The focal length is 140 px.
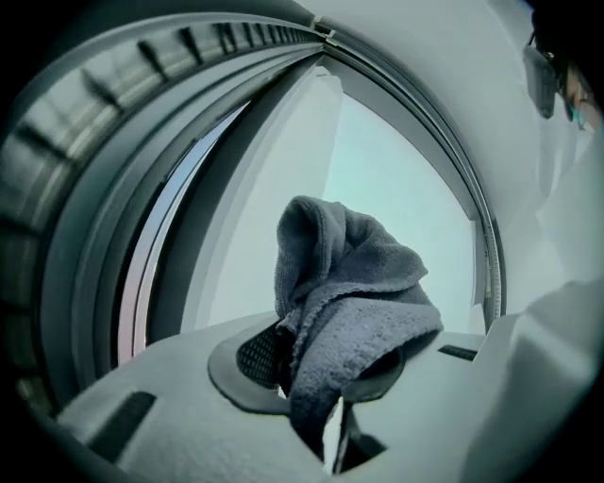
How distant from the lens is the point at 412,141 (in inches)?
9.99

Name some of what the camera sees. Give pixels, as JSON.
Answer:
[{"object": "bunched grey cloth", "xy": [349, 301]}]

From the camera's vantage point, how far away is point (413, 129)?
0.226 m

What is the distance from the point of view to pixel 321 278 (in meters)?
0.089
